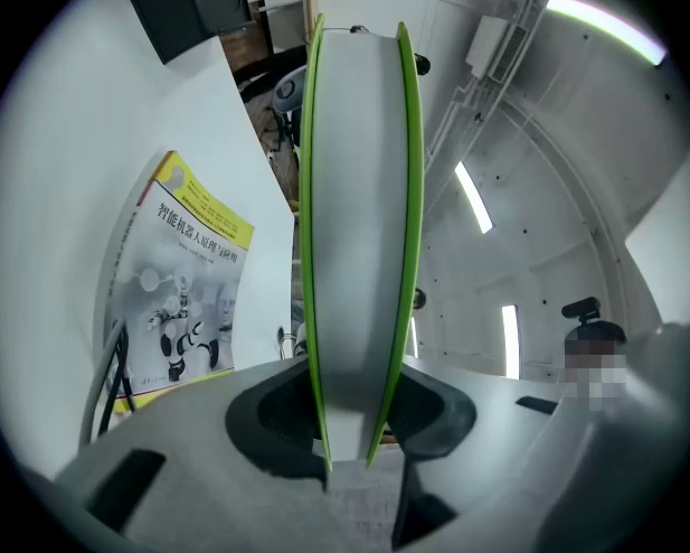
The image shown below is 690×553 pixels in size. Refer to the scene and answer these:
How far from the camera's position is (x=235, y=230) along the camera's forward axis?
0.813 ft

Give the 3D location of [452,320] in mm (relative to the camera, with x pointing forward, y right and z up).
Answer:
(3786, 2694, -1128)

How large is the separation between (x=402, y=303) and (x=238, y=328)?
13.90 inches

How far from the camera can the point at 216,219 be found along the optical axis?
20.9cm

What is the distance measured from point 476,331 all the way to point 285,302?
389.8 cm

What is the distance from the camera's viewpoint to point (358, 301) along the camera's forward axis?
0.07m

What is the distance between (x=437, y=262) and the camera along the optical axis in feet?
14.32

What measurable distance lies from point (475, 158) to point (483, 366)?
411.8 centimetres

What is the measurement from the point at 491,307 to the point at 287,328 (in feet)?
11.54

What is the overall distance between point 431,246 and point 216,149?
17.337 ft

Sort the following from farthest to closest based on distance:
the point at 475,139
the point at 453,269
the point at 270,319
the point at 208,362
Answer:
the point at 453,269 > the point at 475,139 > the point at 270,319 > the point at 208,362

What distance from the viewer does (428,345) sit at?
16.126 feet

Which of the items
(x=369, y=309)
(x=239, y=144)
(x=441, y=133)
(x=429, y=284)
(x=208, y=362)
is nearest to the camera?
(x=369, y=309)

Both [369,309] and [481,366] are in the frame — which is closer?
[369,309]

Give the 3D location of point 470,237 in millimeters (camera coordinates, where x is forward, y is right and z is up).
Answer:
(3018, 2619, 798)

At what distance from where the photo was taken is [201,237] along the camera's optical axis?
0.18 meters

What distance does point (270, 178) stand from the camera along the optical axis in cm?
44.5

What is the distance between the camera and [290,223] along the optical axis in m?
0.67

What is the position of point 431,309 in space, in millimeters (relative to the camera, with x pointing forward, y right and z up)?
(4824, 2632, -1024)

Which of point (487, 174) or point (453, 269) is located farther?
point (453, 269)

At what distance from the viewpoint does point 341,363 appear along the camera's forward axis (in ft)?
0.25

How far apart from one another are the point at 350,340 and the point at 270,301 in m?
0.46

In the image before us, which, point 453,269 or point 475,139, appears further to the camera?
point 453,269
